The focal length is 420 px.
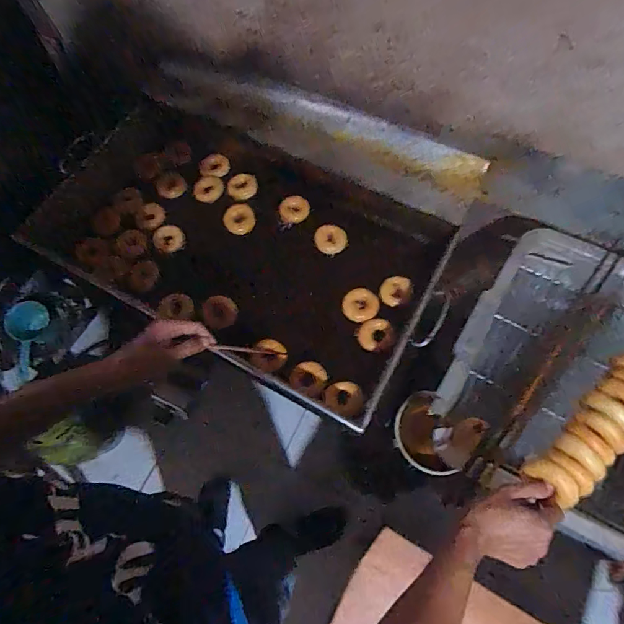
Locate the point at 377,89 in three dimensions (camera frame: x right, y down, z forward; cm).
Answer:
(12.8, -44.0, 81.4)

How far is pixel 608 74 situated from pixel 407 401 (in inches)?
29.56

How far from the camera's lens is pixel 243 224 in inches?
39.84

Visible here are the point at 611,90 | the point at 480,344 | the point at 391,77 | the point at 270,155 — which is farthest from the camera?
the point at 270,155

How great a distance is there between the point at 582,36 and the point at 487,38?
132 mm

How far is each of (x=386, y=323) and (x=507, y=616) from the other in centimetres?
54.6

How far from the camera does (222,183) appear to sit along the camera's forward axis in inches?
40.60

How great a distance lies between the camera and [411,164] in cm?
88.1

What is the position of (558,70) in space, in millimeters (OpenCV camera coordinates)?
(390, -382, 649)

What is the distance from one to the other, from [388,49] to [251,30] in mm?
263

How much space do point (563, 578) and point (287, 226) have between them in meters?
1.42

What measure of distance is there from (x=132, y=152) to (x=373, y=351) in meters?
0.76

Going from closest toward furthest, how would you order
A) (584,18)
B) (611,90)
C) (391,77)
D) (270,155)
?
(584,18)
(611,90)
(391,77)
(270,155)

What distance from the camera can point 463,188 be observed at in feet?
2.85

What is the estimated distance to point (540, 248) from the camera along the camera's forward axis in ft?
2.67

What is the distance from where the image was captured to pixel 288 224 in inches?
39.57

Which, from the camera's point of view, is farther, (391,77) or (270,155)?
(270,155)

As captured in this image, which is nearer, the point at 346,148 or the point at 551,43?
the point at 551,43

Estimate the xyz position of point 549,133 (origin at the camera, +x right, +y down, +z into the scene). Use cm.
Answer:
(42.3, -31.8, 73.3)

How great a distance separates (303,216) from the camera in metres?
1.00

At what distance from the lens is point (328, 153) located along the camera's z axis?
3.087 ft

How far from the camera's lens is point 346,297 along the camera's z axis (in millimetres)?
897

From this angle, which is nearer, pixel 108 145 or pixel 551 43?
pixel 551 43
